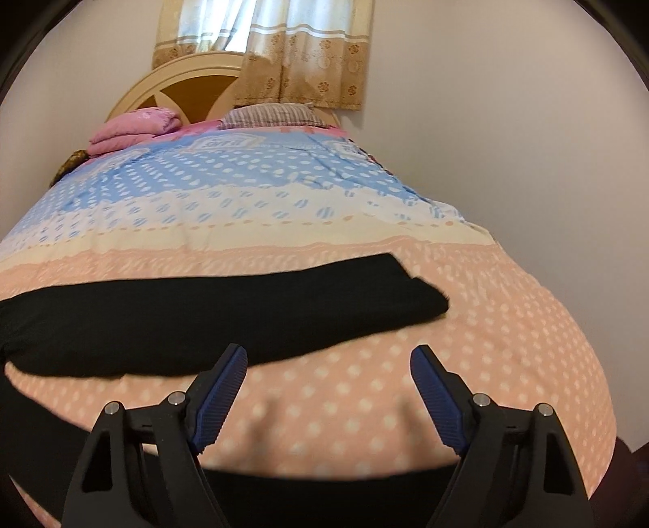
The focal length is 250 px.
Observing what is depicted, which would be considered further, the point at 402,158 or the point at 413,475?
the point at 402,158

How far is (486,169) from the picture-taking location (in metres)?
1.060

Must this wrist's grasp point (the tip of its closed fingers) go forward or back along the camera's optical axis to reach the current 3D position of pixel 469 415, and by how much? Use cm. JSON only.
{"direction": "back", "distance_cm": 6.5}

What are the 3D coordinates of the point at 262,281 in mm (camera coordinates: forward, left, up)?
(288, 76, -2)

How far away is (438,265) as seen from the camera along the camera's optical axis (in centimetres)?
32.3

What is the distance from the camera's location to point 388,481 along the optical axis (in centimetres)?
11.8

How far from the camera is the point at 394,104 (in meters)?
1.528

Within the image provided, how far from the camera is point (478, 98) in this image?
36.56 inches

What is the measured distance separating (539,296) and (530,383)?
189mm

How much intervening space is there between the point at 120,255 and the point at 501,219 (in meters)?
1.485

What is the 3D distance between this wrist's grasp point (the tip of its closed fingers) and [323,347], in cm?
8.8

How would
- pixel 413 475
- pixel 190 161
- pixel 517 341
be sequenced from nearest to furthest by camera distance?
1. pixel 413 475
2. pixel 517 341
3. pixel 190 161

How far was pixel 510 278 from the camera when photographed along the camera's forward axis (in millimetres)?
309

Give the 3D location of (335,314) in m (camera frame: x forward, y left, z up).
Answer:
(0.235, -0.007, -0.033)

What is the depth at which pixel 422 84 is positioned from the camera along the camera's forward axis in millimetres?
1288

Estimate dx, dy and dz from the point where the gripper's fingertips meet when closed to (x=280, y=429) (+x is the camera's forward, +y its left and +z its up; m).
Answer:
(0.023, 0.035, -0.070)

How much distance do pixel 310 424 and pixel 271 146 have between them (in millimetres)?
908

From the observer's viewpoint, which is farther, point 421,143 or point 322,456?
point 421,143

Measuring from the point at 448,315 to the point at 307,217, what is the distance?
0.929ft

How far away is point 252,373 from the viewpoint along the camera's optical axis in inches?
7.50

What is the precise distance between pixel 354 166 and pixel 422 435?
2.414ft

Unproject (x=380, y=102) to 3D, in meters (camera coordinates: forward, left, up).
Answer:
(1.514, -0.405, 1.344)

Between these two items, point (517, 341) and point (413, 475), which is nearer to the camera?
point (413, 475)

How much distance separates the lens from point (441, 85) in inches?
44.73

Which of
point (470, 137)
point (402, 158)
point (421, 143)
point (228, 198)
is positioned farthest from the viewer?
point (402, 158)

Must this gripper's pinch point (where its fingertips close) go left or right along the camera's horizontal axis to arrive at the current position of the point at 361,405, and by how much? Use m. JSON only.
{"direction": "right", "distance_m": 0.024}

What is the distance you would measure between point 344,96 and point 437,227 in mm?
1565
